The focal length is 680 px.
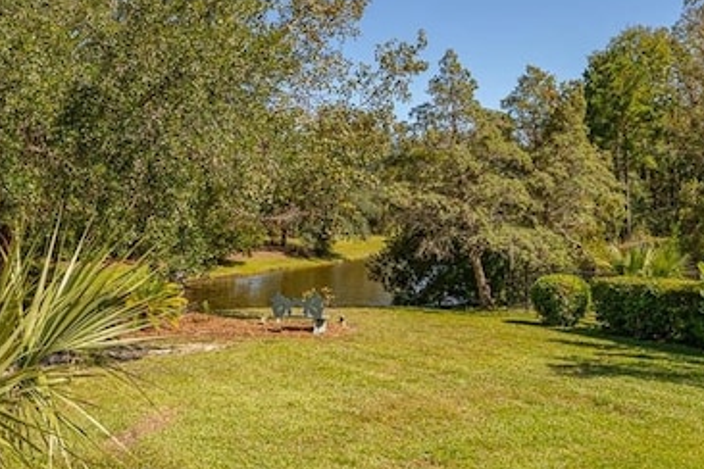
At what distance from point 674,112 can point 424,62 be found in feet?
99.5

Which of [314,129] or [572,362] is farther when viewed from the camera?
[314,129]

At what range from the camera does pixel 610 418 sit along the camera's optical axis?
24.4ft

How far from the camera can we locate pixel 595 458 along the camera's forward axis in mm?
6180

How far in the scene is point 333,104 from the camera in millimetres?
13369

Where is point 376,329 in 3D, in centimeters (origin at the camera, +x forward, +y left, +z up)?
(1325, -45, -182)

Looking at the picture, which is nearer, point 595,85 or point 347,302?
point 347,302

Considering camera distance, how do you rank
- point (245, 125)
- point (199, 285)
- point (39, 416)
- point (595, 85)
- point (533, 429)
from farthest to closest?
point (595, 85) > point (199, 285) > point (245, 125) > point (533, 429) > point (39, 416)

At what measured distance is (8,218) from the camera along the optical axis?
24.0ft

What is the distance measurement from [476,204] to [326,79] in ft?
18.3

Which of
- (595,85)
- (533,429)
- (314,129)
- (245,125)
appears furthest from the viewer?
(595,85)

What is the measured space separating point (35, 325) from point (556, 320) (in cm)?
1365

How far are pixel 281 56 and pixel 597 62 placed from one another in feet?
107

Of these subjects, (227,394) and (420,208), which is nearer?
(227,394)

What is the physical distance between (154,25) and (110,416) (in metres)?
4.29

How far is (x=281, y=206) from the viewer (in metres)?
14.6

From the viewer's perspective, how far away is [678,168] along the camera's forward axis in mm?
39951

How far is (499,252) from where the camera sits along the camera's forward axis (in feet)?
57.5

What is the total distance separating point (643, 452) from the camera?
6.33 meters

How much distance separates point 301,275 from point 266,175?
25903mm

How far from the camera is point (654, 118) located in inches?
1520

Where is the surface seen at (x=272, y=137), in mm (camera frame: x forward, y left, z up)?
(10029, 1204, 1469)

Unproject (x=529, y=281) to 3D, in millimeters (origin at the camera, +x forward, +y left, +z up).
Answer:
(19016, -4914, -1268)
